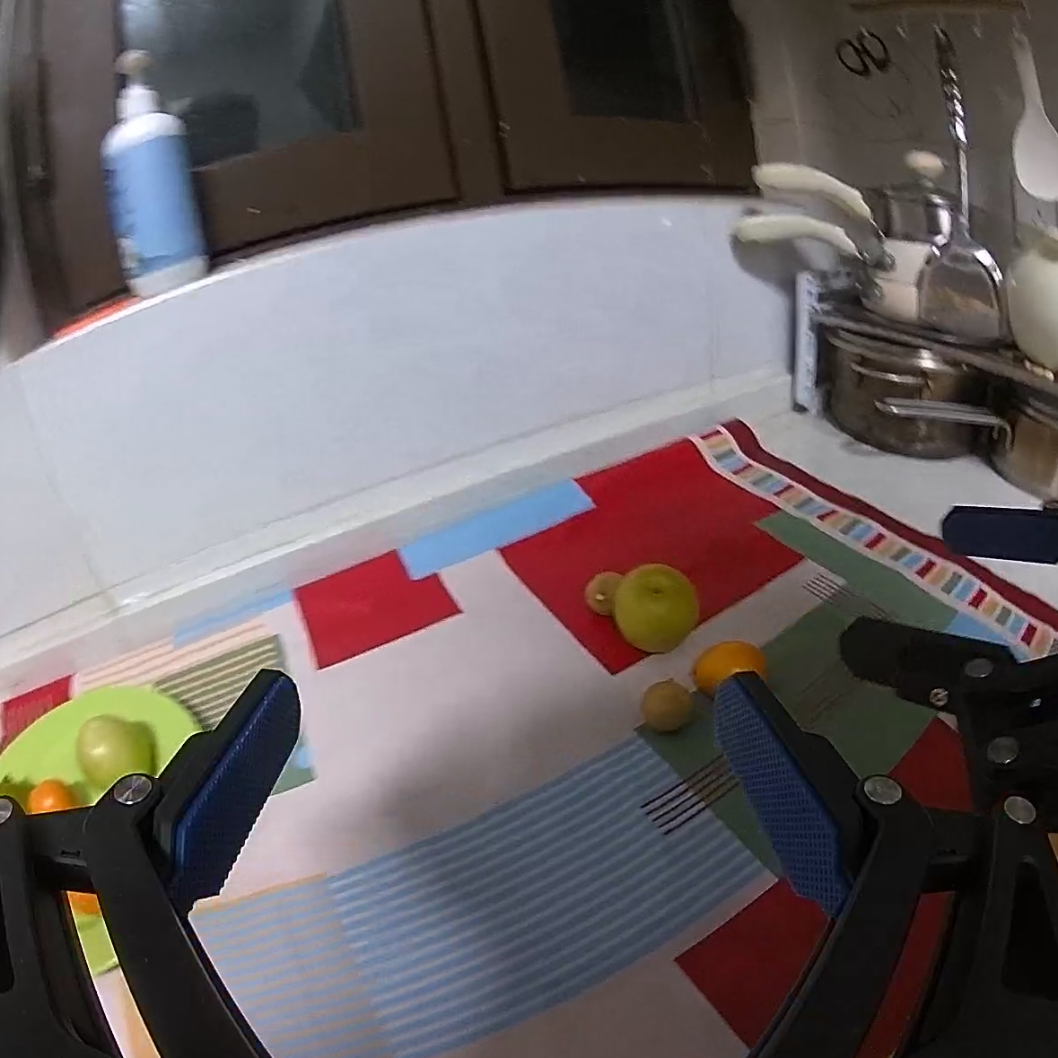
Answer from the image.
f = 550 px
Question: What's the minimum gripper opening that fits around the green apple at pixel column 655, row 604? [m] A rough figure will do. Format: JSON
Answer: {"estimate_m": 0.05}

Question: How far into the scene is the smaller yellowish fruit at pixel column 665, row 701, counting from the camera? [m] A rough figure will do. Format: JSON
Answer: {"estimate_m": 0.25}

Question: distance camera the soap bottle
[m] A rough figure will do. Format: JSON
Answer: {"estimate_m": 0.24}

